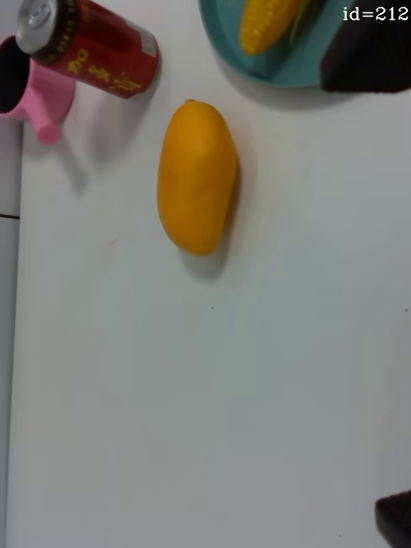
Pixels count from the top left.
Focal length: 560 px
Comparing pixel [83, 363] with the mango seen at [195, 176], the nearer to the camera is the mango seen at [195, 176].
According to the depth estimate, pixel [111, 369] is 57.9 cm from the camera.
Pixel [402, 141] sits 38.3 cm from the camera.
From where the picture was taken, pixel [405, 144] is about 38.1 cm away.
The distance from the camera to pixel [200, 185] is 43.8 cm.
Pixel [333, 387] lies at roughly 40.8 cm from the camera.
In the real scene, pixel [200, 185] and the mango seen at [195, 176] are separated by 0.8 cm, point to point.
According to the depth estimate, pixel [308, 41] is 43.0 cm from the camera.
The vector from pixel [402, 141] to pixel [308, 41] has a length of 11.5 cm.
